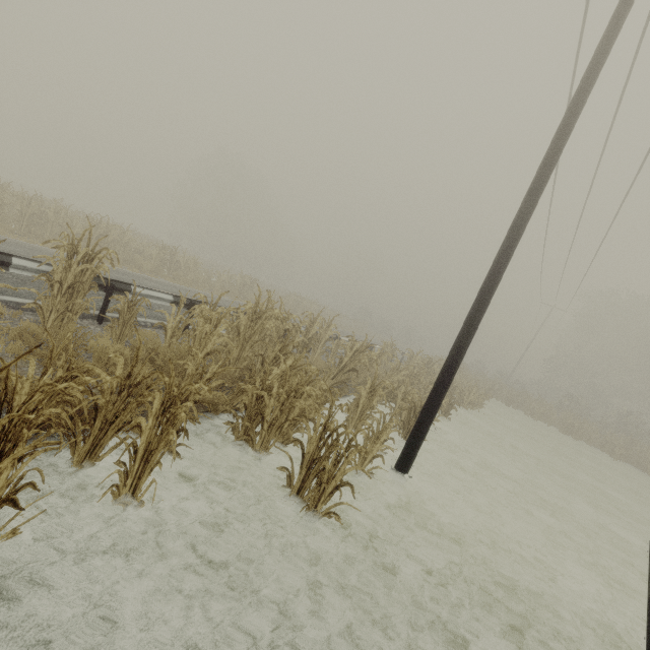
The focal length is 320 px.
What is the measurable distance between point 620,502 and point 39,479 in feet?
63.3

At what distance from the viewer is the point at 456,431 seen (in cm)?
1414

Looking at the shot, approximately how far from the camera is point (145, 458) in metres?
3.24

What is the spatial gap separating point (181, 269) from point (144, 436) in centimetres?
1889

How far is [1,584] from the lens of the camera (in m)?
2.41

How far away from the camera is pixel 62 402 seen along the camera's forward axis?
3.32 m

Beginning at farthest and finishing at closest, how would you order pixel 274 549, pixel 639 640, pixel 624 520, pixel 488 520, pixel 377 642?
pixel 624 520
pixel 488 520
pixel 639 640
pixel 274 549
pixel 377 642

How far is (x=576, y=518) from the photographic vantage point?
954 centimetres

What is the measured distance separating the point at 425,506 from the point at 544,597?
2.08 metres

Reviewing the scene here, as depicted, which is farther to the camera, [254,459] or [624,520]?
[624,520]

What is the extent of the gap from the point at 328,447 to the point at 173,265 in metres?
18.1

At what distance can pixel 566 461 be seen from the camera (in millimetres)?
17547

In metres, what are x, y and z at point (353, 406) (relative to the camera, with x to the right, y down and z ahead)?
(0.75, 2.12, 8.45)

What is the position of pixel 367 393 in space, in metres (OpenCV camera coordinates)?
(0.97, 1.57, 7.45)

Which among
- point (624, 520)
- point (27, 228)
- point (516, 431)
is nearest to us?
point (624, 520)

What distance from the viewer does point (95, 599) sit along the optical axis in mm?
2564

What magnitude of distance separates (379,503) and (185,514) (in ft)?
11.1

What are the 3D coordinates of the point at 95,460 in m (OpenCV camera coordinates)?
(-2.43, 1.44, 3.46)

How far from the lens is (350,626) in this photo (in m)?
3.26

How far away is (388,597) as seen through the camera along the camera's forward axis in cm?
380

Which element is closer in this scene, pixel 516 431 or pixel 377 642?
pixel 377 642

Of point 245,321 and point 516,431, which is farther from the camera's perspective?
point 516,431

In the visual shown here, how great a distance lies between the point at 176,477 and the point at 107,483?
2.59ft
